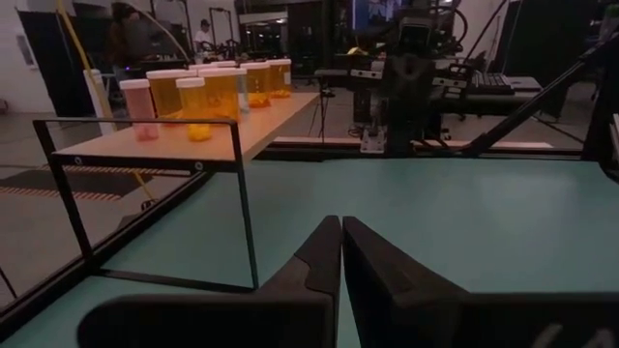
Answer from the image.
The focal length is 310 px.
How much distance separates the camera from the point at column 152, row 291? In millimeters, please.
About 335mm.
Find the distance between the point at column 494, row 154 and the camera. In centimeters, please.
About 66.0cm from the camera.
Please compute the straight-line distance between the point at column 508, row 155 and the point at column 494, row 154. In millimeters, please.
Best guess: 30mm.
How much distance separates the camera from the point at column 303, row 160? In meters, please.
Around 0.697m.
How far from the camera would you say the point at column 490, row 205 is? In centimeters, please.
Depth: 47.3cm.
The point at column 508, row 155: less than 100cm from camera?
Yes
